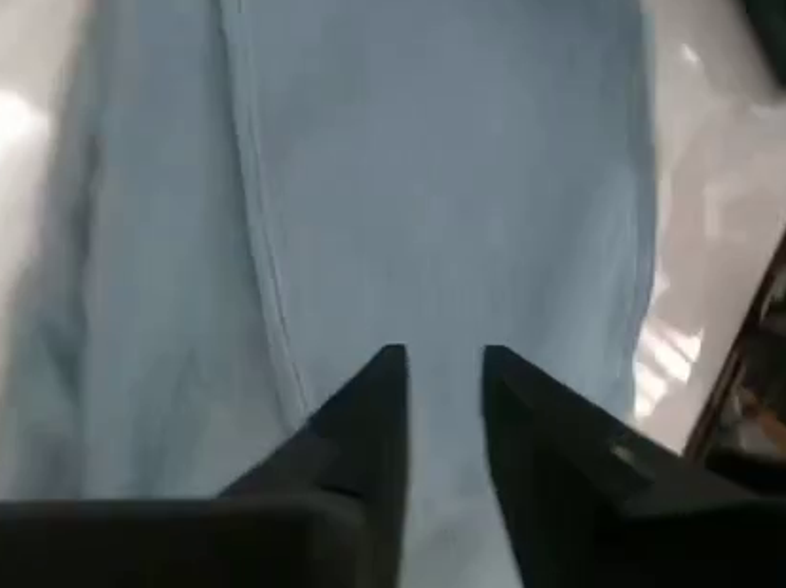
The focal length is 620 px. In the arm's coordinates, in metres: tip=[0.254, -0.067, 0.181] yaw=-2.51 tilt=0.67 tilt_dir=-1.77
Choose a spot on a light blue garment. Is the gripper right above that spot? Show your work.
Light blue garment: pixel (354, 177)
Going straight down, the gripper lands at: (205, 345)
Offset right in the picture ≈ 0.067 m
Offset up in the picture ≈ 0.078 m
Picture right, in the arm's axes = (cos(yaw), sin(yaw)) = (cos(-2.51), sin(-2.51)) = (-0.807, -0.590)
Picture up, in the arm's axes = (-sin(yaw), cos(yaw)) = (0.590, -0.807)
Move = offset right * picture right + offset up * picture up = 0.067 * (-0.807, -0.590) + 0.078 * (0.590, -0.807) = (-0.008, -0.102) m
Goal = tip + move = (0.254, -0.067) + (-0.008, -0.102) = (0.246, -0.169) m
Distance to move = sqrt((-0.008)^2 + (-0.102)^2) = 0.102 m
Lined up (within 0.02 m)? 0.102 >= 0.02, so no
